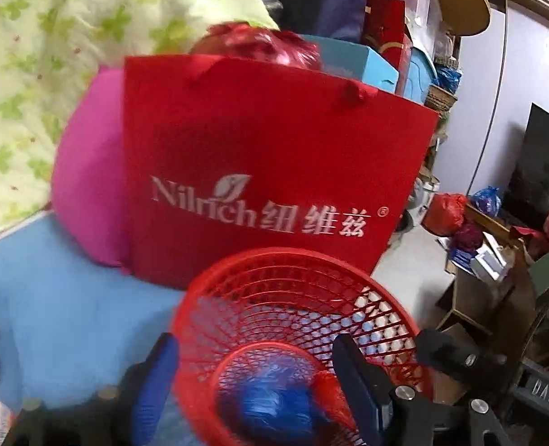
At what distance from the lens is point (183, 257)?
1.000ft

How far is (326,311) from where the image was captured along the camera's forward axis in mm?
292

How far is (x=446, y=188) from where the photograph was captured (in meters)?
2.519

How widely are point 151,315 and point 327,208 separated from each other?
10.68 inches

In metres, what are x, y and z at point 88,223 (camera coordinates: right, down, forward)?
(-0.280, -0.010, 0.354)

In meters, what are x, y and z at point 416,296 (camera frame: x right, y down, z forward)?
(0.667, 0.313, 1.136)

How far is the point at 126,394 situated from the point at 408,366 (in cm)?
24.5

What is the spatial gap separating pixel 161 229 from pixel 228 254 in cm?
8.2

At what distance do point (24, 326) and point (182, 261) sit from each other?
27.3cm

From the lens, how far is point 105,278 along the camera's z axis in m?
0.376

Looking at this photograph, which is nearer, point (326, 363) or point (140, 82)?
point (140, 82)

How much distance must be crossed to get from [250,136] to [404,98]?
13.5 cm

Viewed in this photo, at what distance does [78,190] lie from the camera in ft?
1.131

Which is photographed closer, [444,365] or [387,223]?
[444,365]

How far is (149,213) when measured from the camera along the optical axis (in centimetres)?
28.5

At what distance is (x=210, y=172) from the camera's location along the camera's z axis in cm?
23.6

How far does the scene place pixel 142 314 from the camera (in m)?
0.338

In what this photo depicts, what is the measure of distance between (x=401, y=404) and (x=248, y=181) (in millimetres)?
204

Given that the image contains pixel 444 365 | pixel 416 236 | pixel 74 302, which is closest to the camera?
pixel 444 365

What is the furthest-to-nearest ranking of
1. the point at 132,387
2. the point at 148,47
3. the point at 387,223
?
the point at 148,47 > the point at 387,223 > the point at 132,387

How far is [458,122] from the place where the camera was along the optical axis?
85.57 inches

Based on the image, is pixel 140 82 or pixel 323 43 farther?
pixel 323 43
